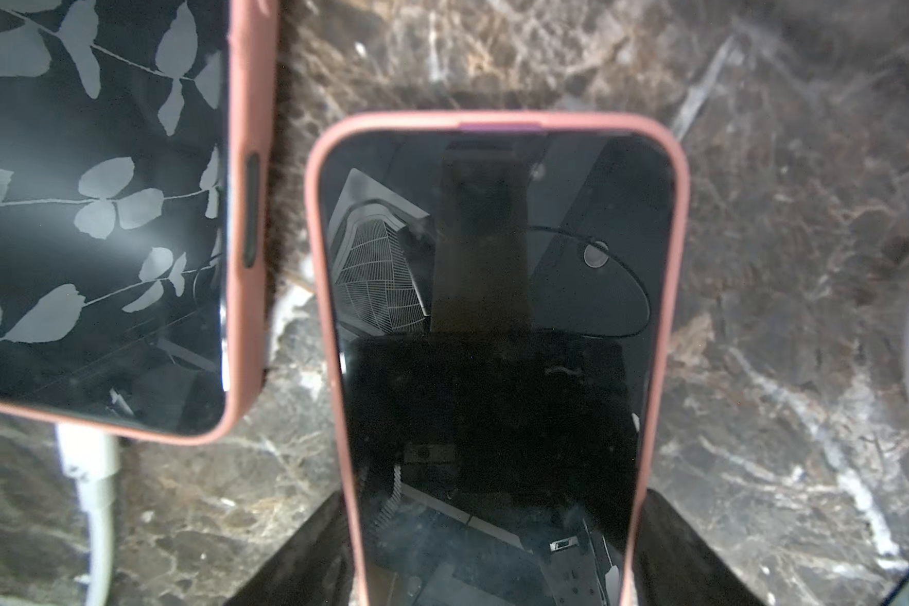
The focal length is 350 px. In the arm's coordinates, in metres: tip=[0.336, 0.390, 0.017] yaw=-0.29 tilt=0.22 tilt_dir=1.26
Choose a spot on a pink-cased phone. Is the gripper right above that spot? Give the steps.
Pink-cased phone: pixel (251, 32)
Where the gripper would land: (490, 495)
Offset right in the picture ≈ -0.042 m
Offset up in the picture ≈ 0.100 m
Picture right, in the arm's axes = (cos(yaw), sin(yaw)) = (cos(-0.29), sin(-0.29)) = (0.958, -0.286)
Picture up, in the arm's axes = (-sin(yaw), cos(yaw)) = (0.286, 0.958)
Move = offset right × picture right + offset up × picture up = -0.042 × (0.958, -0.286) + 0.100 × (0.286, 0.958) = (-0.012, 0.108) m
Target = tip + move = (0.336, 0.390) + (-0.012, 0.108) = (0.324, 0.498) m
Length of the move = √((-0.012)² + 0.108²) = 0.109 m
Lined up (within 0.02 m)? 0.109 ≥ 0.02, so no
